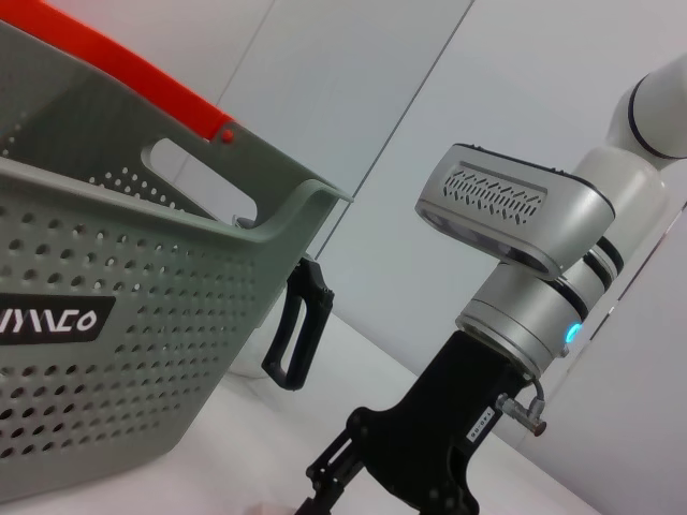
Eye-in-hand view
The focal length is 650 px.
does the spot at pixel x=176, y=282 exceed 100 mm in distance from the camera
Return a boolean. true
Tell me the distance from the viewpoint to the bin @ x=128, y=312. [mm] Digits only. 275
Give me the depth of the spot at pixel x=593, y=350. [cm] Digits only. 85.6
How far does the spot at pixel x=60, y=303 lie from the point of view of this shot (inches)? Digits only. 9.6
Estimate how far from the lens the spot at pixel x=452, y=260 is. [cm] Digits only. 92.6
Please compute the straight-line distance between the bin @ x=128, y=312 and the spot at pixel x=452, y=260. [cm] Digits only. 69.8
